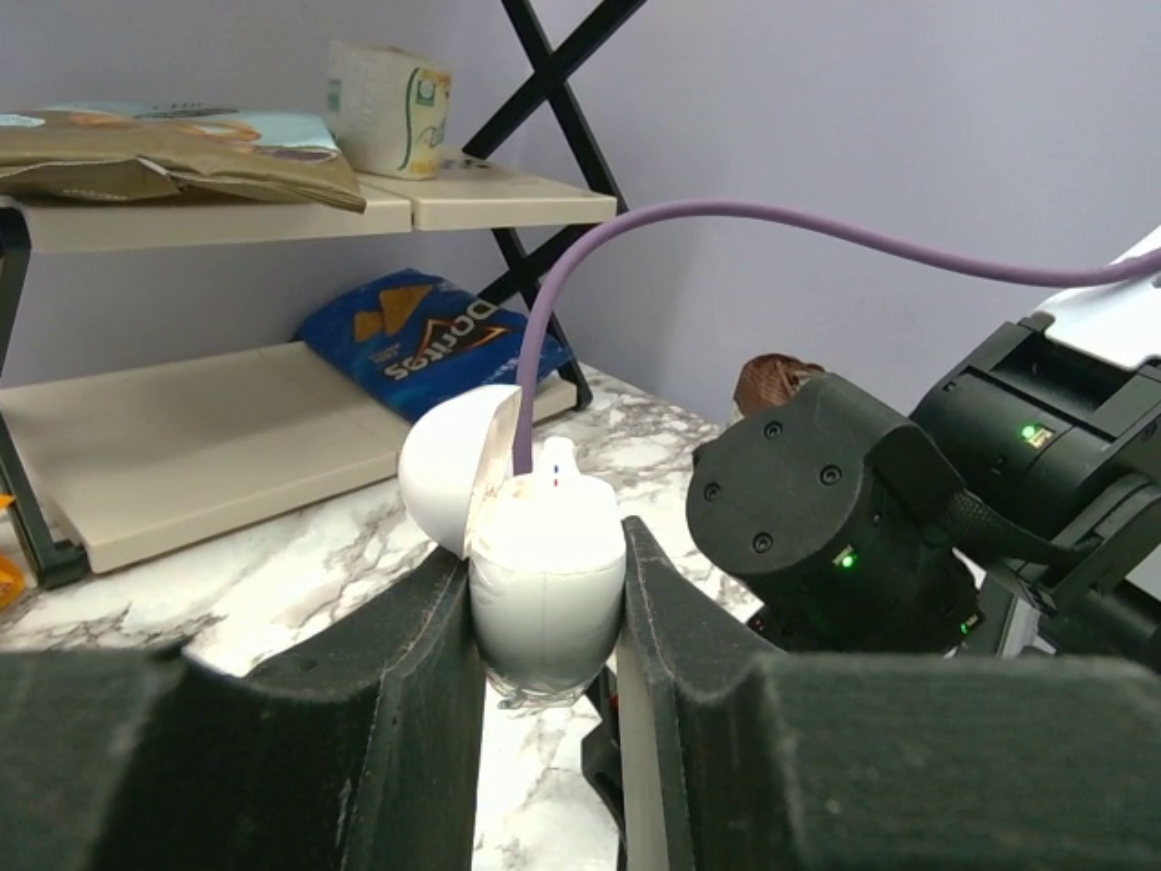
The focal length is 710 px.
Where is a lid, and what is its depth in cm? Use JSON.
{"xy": [458, 449], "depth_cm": 10.4}
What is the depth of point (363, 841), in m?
0.06
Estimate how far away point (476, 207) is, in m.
0.55
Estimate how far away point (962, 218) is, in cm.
66.3
